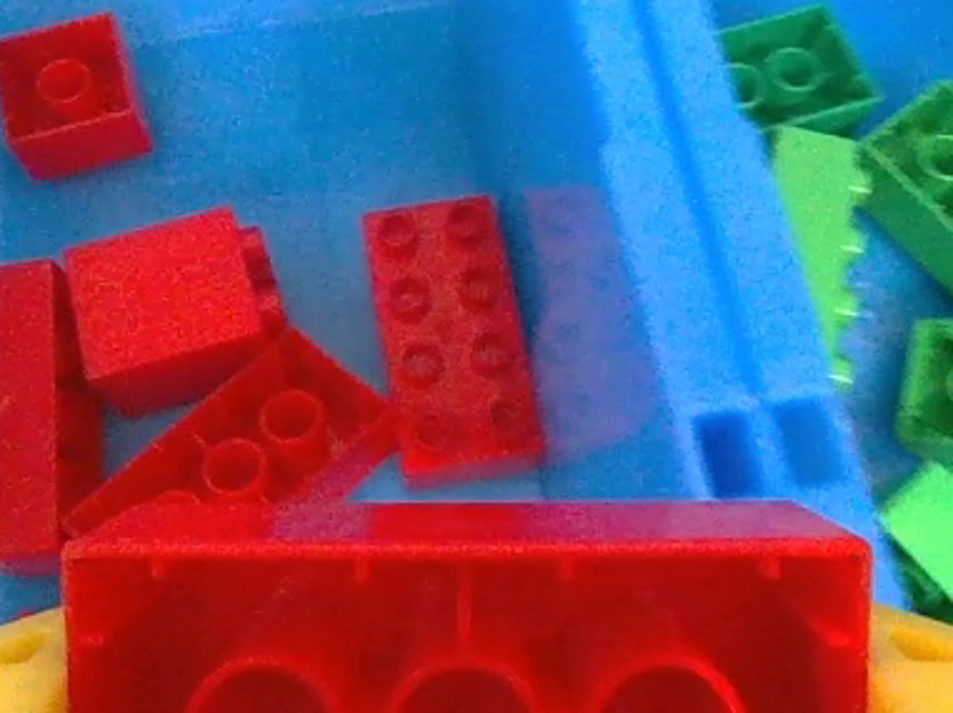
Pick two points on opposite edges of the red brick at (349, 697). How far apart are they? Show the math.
Real size ≈ 5.9 cm
Opposite edges: (68, 697), (869, 697)
Size in pixels = 869 − 68 = 801 px
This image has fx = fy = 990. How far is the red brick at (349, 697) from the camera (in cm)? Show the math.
Depth = focal length × real size / size in pixels = 990 × 5.9 / 801 = 7.3 cm
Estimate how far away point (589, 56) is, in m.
0.146
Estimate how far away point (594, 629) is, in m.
0.077
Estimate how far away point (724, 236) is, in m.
0.134
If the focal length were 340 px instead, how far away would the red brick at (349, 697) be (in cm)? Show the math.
Depth = focal length × real size / size in pixels = 340 × 5.9 / 801 = 2.5 cm
